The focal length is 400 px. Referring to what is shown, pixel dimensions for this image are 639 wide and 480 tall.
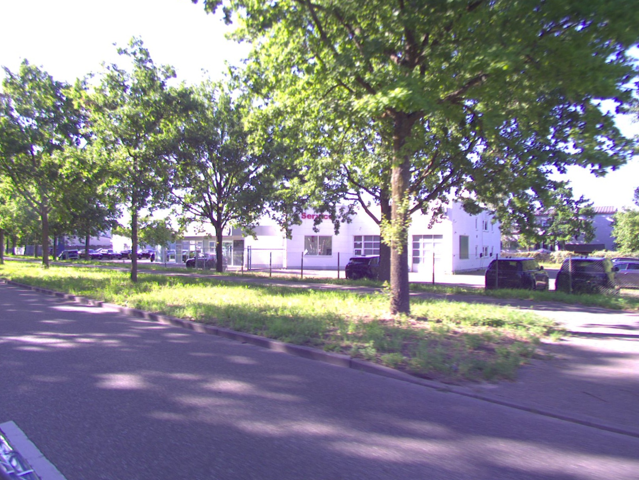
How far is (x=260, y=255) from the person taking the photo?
44298 mm

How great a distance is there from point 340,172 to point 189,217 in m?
15.7

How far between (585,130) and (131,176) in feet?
45.0

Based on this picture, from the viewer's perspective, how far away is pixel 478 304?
380 inches

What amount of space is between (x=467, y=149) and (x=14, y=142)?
21.8 m

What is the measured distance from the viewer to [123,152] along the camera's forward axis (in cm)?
1498

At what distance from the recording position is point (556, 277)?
53.3 feet

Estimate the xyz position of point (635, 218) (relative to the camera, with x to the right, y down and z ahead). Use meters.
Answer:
(36.74, -2.48, 47.52)

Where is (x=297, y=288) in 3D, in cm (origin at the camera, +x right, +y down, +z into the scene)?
(-81, 170, 1469)

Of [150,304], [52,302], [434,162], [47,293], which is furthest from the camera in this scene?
[434,162]

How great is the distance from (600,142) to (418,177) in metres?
13.1

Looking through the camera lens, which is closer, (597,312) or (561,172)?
(597,312)

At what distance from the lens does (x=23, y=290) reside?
1517 centimetres

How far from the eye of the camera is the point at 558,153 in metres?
13.6

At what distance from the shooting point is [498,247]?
48.2 meters

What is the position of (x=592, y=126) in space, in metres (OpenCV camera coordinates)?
(5.04, -2.04, 7.51)

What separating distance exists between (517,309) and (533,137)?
3.98 m

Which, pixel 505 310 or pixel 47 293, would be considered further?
pixel 47 293

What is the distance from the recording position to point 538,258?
2149 inches

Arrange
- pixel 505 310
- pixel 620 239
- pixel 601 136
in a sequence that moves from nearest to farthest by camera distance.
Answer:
1. pixel 601 136
2. pixel 505 310
3. pixel 620 239

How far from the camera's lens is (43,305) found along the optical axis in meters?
10.7

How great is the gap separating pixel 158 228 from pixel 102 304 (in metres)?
19.3

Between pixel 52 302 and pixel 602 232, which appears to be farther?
pixel 602 232
